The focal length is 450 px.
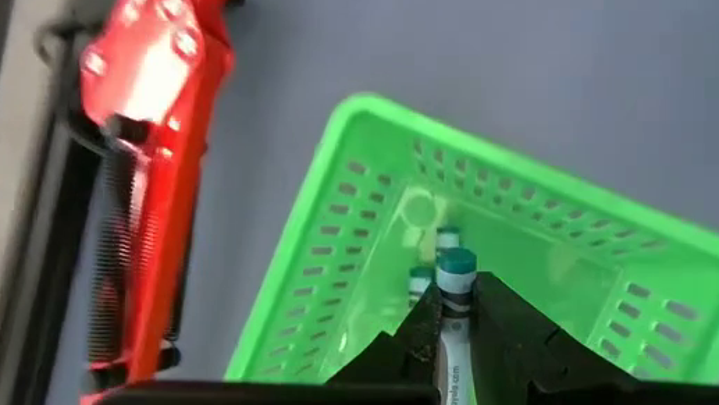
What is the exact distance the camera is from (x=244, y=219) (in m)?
0.20

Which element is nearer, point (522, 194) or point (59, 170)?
point (522, 194)

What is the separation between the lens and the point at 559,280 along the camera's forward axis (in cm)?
15.9

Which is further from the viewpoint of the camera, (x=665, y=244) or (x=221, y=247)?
(x=221, y=247)

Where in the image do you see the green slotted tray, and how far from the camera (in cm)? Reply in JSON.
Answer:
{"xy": [363, 203], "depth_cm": 16.0}

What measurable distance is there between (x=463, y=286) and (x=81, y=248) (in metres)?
0.20

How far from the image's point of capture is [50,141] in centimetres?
20.9

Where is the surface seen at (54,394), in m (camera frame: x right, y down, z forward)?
(-0.145, 0.092, 0.221)

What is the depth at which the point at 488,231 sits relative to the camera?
0.547 ft

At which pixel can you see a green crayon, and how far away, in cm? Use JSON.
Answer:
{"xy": [455, 274], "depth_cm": 9.7}

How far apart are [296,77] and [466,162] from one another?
0.326 feet

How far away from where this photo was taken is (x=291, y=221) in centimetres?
13.1

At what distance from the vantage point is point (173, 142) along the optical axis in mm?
150

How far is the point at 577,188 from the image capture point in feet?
0.36

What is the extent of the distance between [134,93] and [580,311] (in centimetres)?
17.0

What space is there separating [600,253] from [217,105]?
0.547ft

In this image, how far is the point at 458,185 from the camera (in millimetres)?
154

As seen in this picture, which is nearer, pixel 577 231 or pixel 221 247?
pixel 577 231

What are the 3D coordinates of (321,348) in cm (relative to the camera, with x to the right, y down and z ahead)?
(-1.5, 5.9, 18.0)
